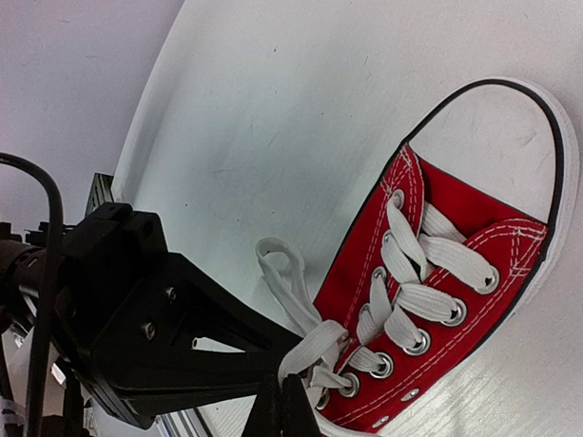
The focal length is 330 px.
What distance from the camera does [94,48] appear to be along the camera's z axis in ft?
1.40

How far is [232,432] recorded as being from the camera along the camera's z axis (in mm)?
63

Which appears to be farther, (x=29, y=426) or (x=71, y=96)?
(x=71, y=96)

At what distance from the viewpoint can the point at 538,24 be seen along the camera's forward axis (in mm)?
115

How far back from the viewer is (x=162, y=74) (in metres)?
0.46

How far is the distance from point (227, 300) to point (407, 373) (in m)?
0.08

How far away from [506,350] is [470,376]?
22mm

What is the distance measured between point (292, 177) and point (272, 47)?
0.420 ft

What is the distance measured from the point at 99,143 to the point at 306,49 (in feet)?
1.55

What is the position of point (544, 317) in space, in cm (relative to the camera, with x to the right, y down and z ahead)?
(11.1, 4.3, 11.0)

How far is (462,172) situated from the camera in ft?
0.35

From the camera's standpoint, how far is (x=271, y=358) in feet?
0.39

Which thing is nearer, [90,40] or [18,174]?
[90,40]

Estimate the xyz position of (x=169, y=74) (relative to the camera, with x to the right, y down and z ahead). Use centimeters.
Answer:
(-17.8, -21.3, 42.9)

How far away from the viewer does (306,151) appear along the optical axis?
0.724 ft

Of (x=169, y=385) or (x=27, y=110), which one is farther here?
(x=27, y=110)

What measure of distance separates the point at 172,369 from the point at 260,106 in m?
0.22

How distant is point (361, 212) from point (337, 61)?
12.0cm

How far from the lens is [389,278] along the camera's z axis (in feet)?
0.41

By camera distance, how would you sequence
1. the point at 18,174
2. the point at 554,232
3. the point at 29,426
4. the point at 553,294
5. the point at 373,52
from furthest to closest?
the point at 18,174 > the point at 373,52 > the point at 553,294 > the point at 554,232 > the point at 29,426

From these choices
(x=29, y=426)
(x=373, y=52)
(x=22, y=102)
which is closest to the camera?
(x=29, y=426)

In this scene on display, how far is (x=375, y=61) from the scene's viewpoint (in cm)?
18.8

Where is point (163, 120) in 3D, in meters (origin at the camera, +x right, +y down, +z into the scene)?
(-0.178, -0.138, 0.420)
